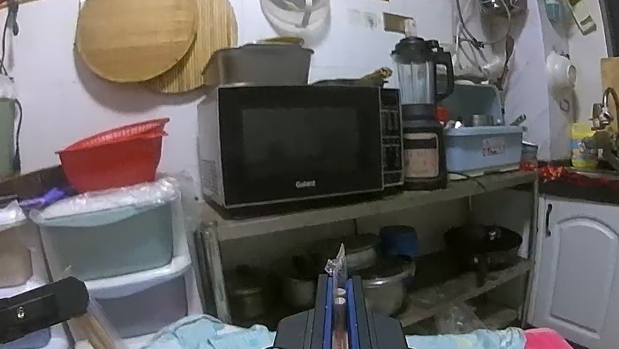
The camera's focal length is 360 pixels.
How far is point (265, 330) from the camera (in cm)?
59.2
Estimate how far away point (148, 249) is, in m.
0.695
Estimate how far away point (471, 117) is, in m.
1.245
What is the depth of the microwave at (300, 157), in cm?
79.8
